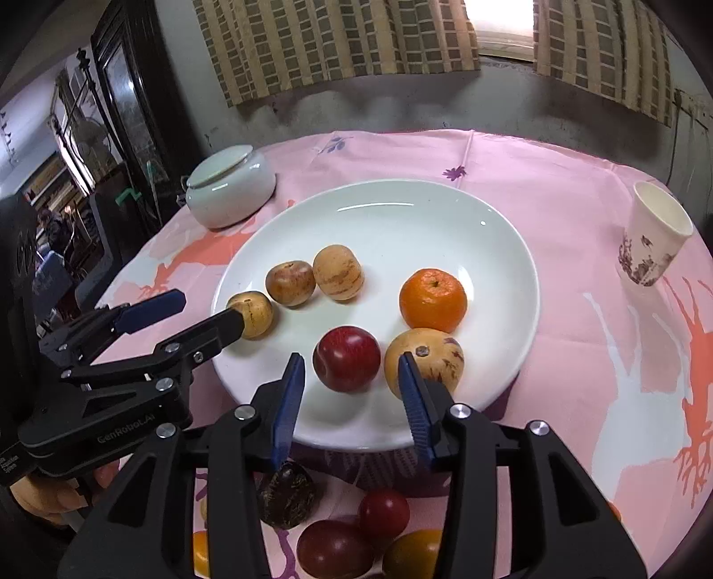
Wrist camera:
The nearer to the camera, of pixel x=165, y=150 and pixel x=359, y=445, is pixel x=359, y=445.
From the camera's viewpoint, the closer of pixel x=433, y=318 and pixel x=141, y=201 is pixel x=433, y=318.
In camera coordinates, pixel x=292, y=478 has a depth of 4.5 in.
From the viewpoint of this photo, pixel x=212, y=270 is 11.4 in away.
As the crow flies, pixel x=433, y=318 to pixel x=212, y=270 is 9.9 in.
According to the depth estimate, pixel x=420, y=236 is 9.5 in from the camera.
